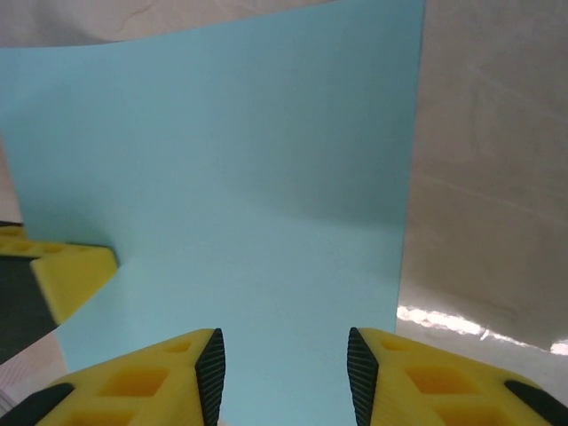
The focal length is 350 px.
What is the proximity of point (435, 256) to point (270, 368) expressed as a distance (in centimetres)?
9.3

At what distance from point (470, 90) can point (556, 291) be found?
0.176 feet

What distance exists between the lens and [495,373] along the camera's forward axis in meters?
0.065

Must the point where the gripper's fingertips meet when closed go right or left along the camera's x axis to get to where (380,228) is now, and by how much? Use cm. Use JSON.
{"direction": "right", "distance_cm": 2.9}

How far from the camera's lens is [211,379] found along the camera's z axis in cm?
8.1

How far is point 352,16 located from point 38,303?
0.177 meters

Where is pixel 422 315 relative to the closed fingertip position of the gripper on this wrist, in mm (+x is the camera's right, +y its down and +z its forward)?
(42, -4, 14)

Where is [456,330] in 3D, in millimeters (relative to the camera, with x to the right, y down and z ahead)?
(52, 34, 102)

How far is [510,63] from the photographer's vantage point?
7.8 centimetres

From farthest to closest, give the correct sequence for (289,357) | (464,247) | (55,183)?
(55,183) → (289,357) → (464,247)

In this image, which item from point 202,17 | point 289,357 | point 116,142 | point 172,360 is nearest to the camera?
point 172,360

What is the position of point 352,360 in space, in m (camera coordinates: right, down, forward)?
(0.018, 0.037, 0.087)

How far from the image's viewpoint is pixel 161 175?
159 millimetres

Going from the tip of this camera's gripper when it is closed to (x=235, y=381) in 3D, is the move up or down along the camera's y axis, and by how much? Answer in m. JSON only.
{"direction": "down", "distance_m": 0.048}

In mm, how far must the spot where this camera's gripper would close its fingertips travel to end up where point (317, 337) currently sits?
44

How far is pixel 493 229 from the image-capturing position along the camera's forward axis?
89mm

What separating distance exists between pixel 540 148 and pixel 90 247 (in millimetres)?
197

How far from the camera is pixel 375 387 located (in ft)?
0.221

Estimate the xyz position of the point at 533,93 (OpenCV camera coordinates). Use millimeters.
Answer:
(57, -27, 77)

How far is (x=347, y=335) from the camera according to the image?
0.125m

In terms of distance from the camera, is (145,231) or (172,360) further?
(145,231)

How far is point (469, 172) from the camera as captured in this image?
8.8 centimetres

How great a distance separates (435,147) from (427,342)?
60mm

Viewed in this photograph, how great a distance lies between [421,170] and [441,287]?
3.5 centimetres

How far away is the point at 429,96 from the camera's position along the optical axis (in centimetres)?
8.9

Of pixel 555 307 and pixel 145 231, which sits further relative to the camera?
pixel 145 231
